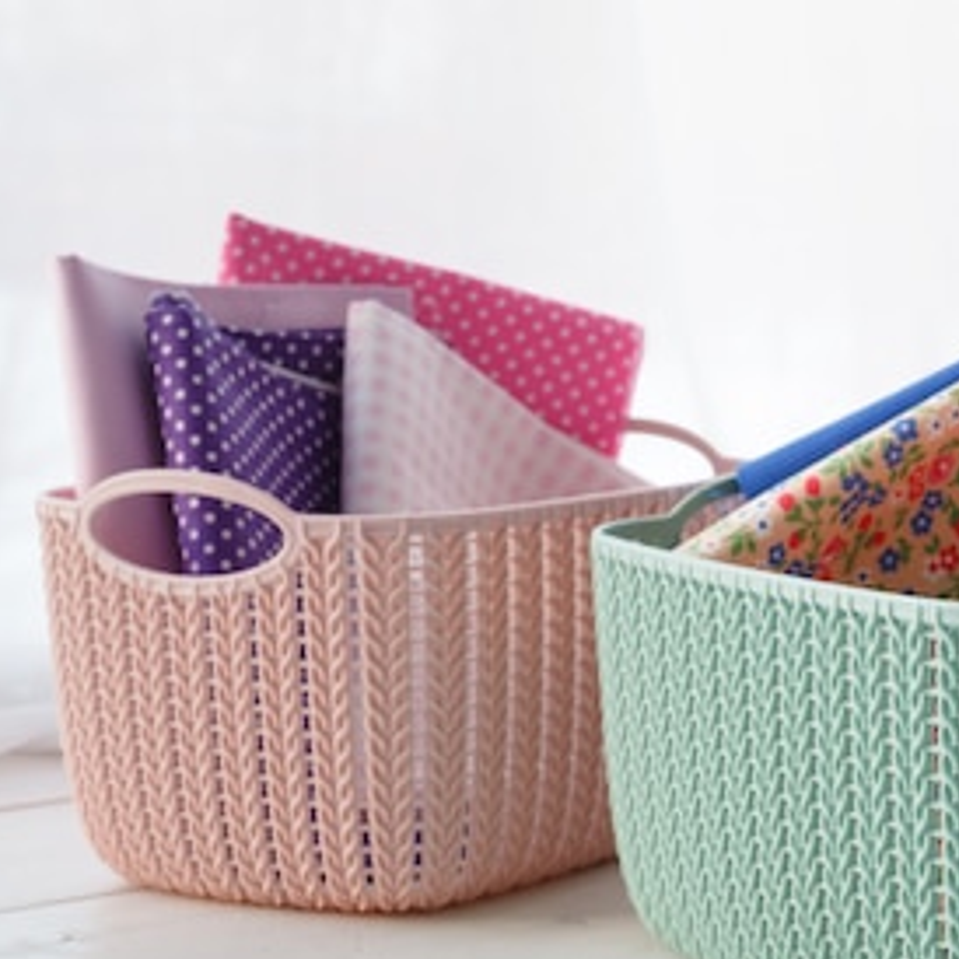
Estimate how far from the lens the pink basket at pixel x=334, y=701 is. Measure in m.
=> About 1.189 meters.
